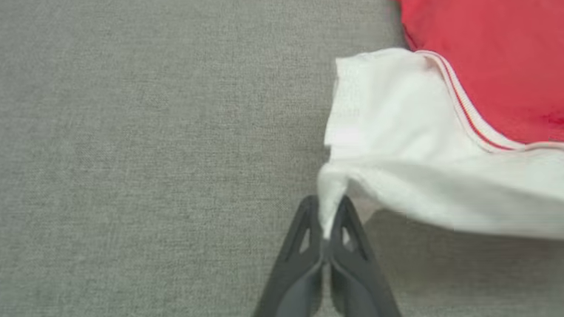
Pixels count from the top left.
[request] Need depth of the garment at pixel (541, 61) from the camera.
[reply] The camera sees the garment at pixel (541, 61) at a depth of 228 mm.
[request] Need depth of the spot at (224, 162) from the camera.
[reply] The camera sees the spot at (224, 162) at a depth of 184 mm.
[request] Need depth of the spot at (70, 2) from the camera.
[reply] The camera sees the spot at (70, 2) at a depth of 272 mm.
